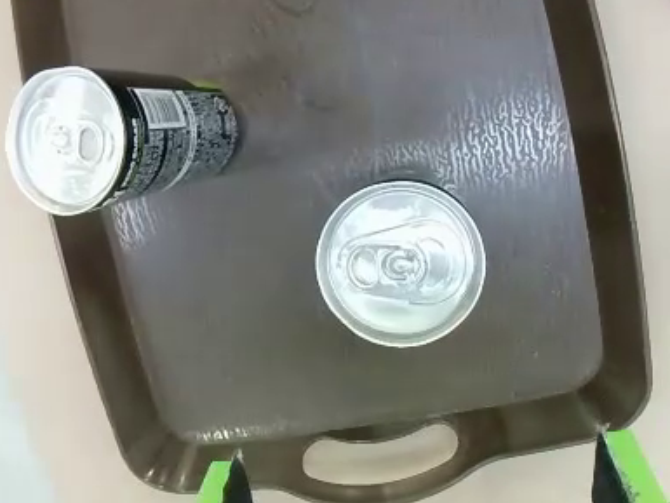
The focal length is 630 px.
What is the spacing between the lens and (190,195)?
1.060 feet

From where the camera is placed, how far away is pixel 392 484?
307mm

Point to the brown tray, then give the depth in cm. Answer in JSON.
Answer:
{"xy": [510, 107], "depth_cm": 28.8}

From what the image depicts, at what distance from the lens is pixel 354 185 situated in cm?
30.7

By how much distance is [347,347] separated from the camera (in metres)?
0.32

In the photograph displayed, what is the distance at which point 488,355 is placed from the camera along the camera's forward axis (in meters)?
0.31

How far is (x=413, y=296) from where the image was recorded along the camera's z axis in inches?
7.52

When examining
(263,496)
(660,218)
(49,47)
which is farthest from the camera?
(263,496)

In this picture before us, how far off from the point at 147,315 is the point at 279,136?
0.12 metres

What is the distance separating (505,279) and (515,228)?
0.03 metres

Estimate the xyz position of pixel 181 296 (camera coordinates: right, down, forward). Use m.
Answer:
(-0.083, 0.024, 0.335)

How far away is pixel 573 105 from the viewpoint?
0.921ft

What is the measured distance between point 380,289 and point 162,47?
0.646ft

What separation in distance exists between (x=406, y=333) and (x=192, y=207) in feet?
0.56

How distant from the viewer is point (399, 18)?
11.35 inches

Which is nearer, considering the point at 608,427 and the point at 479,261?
the point at 479,261

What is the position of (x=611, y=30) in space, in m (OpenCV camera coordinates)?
(0.133, -0.109, 0.274)

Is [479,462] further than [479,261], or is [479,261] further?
[479,462]
